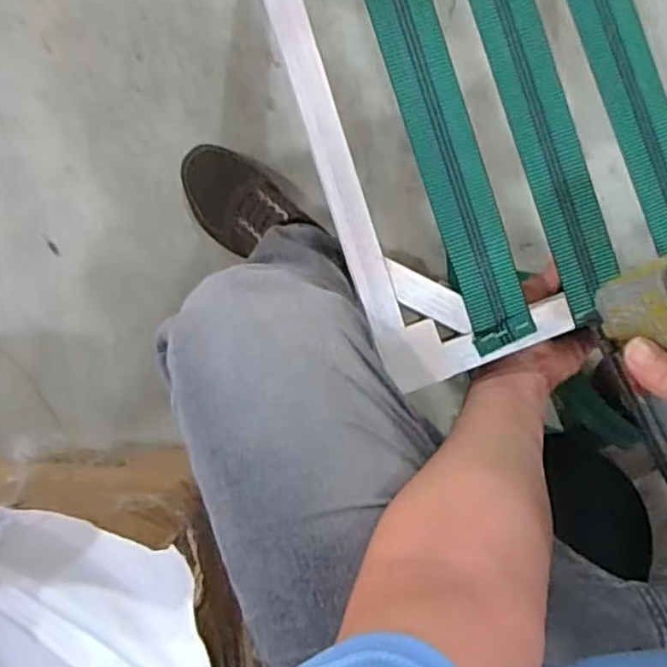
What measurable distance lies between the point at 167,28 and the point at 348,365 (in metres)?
0.652

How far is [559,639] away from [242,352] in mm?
271

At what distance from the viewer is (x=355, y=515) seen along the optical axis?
15.75 inches

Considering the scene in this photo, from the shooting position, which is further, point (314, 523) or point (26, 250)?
point (26, 250)

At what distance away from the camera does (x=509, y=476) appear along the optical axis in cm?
41.0

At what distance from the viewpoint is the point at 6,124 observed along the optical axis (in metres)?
0.903

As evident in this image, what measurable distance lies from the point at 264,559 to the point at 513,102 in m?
0.354

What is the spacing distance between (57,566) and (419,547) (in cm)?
51.8

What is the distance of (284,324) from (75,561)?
476mm

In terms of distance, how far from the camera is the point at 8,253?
0.909m

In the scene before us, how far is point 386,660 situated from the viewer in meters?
0.269

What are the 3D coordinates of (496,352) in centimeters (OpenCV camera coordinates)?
(12.2, 1.6, 48.9)

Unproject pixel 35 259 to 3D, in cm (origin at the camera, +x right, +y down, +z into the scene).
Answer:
(-37.1, -8.8, 91.4)

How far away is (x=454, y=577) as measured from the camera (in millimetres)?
336

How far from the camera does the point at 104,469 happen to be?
67.7cm

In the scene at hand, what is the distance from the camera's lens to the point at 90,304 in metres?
0.922

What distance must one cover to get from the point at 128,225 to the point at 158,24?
248 millimetres

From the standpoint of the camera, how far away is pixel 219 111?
0.914m

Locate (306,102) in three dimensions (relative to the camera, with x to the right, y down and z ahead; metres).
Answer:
(-0.015, -0.158, 0.491)
